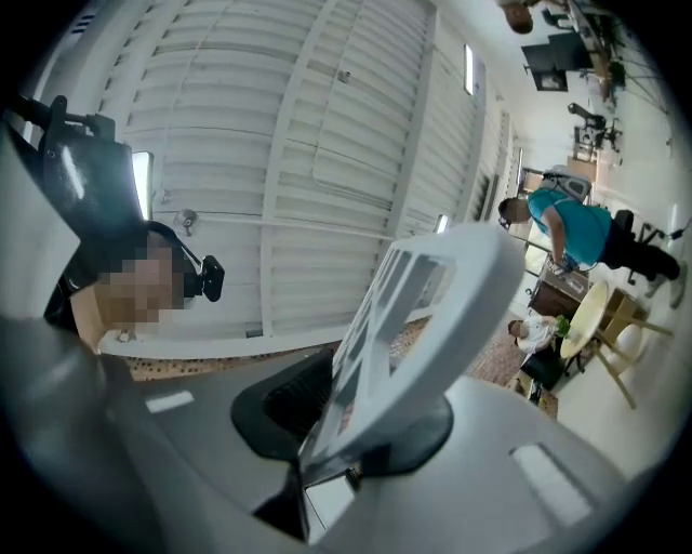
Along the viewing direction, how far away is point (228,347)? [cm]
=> About 146.7 cm.
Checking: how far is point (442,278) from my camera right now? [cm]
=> Estimated at 337.7 cm.
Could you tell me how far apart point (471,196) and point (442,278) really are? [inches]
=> Roughly 72.5 in in a straight line.
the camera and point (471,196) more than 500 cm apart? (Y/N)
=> N
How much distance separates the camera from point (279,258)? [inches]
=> That's 66.5 in.
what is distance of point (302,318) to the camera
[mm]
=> That's 2173 mm.
